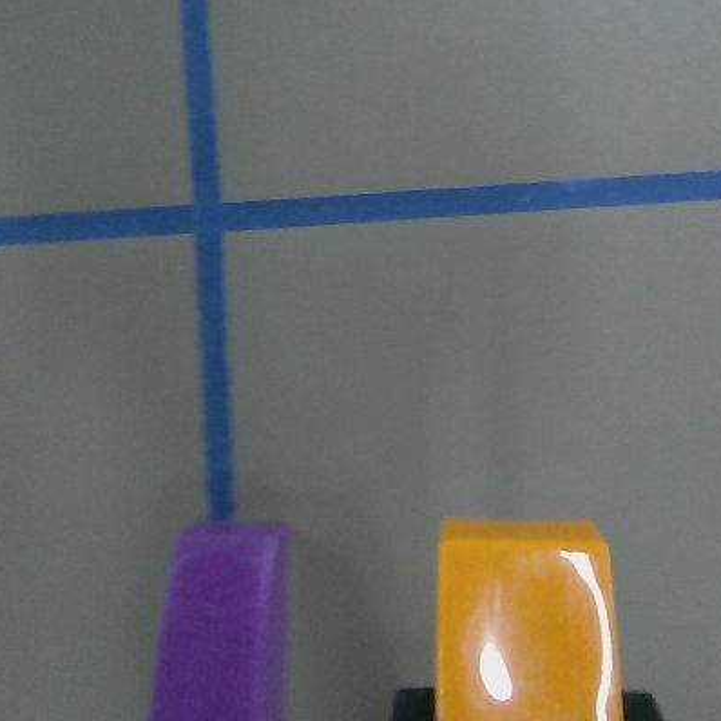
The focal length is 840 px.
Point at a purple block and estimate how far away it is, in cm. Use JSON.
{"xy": [223, 631], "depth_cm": 24.1}
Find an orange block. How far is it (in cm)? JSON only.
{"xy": [529, 647], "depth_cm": 14.7}
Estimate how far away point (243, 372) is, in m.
0.279
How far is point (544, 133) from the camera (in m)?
0.281
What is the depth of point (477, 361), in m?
0.276
